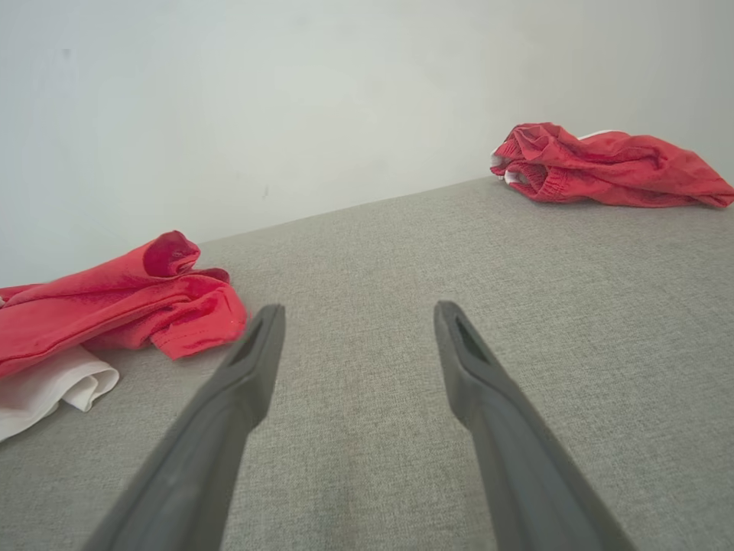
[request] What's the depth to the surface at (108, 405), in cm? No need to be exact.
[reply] 23 centimetres
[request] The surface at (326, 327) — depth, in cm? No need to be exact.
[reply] 25 centimetres
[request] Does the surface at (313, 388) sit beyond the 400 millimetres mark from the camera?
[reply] nope
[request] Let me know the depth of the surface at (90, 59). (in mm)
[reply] 511 millimetres
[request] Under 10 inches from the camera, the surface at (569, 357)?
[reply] yep
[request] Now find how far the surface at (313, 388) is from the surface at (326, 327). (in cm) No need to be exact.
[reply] 5 centimetres
